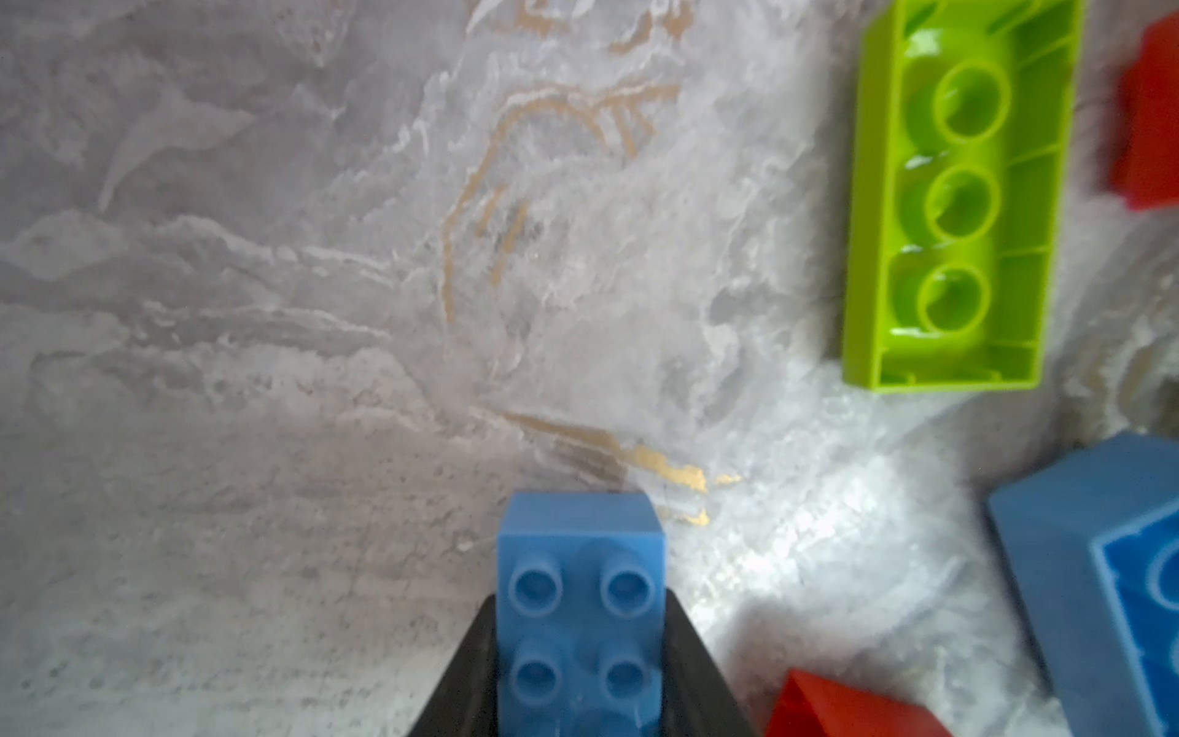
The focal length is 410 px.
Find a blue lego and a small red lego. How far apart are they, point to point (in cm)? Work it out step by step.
Blue lego: at (579, 546), depth ≈ 7.6 cm
Small red lego: at (820, 707), depth ≈ 9.1 cm
Gap across the image ≈ 6.6 cm
Depth gap = 9.1 − 7.6 = 1.5 cm
Straight-line distance = √(gap across the image² + depth gap²) = √(6.6² + 1.5²) = 6.8 cm
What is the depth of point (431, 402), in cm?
9.2
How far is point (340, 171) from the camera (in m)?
0.09
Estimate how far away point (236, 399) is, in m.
0.09
